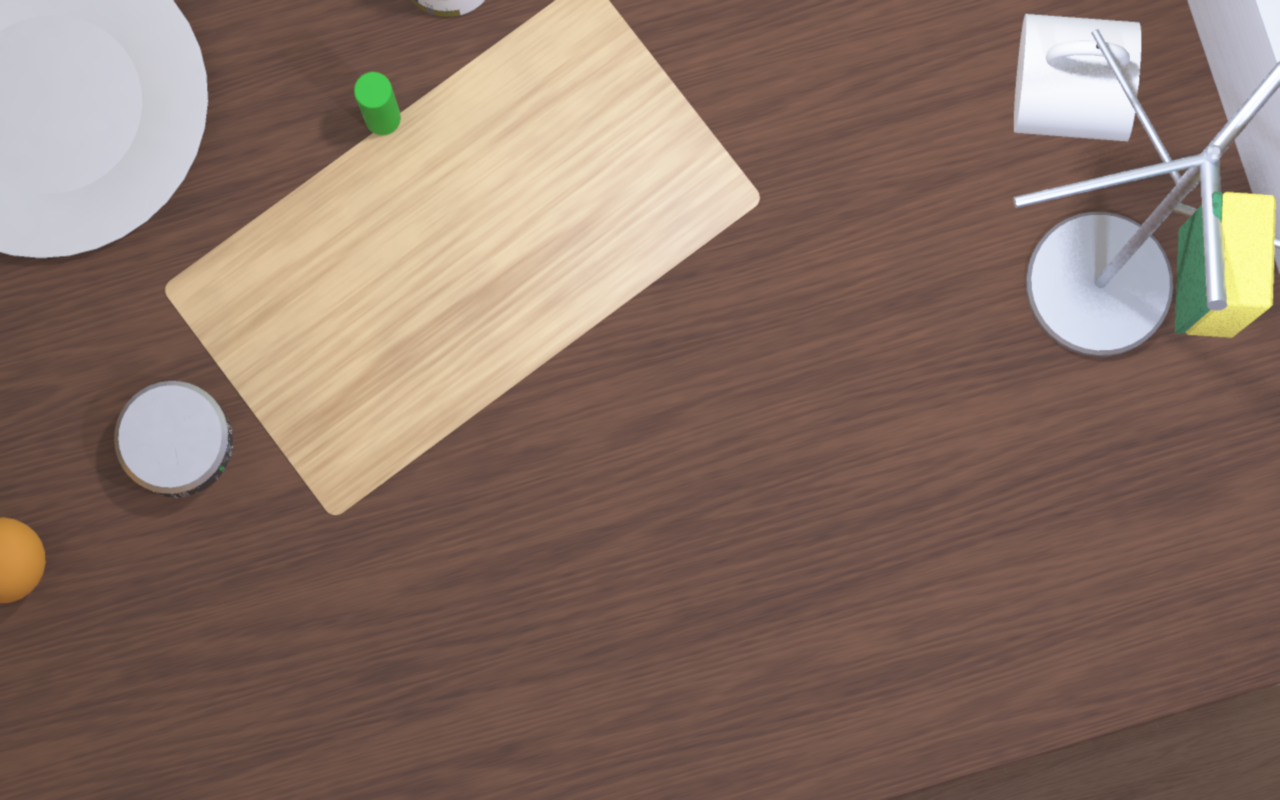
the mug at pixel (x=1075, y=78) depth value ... 1.79 m
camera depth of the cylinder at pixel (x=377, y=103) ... 2.01 m
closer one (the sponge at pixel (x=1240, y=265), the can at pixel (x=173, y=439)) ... The sponge
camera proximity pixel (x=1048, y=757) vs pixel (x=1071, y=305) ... Pixel (x=1071, y=305)
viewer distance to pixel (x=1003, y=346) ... 2.07 m
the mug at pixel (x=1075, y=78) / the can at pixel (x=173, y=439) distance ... 0.72 m
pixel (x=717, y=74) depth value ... 2.11 m
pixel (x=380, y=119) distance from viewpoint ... 2.05 m
